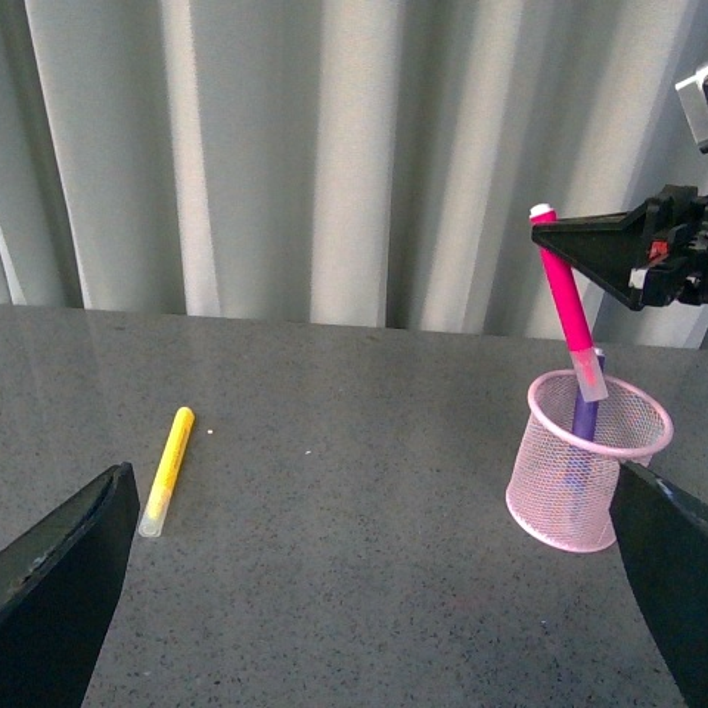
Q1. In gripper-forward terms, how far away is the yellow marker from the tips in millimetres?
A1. 226 mm

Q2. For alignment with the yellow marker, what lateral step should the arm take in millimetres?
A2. 119 mm left

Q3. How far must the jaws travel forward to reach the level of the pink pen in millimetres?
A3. 246 mm

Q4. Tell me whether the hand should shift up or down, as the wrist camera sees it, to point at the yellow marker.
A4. down

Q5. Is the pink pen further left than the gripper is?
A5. no

